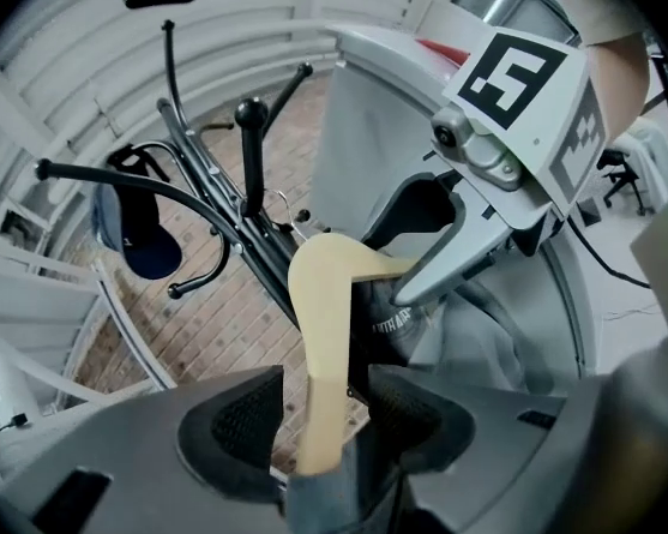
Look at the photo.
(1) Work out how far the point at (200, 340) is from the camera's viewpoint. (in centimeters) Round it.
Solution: 54 cm
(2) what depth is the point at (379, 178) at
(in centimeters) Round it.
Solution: 35 cm
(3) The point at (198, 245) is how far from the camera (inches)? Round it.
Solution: 24 in
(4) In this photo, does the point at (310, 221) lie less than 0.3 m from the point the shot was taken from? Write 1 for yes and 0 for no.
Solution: 0
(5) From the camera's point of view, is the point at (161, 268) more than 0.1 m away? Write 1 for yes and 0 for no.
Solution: 1
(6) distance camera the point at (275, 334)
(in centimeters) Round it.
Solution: 60 cm
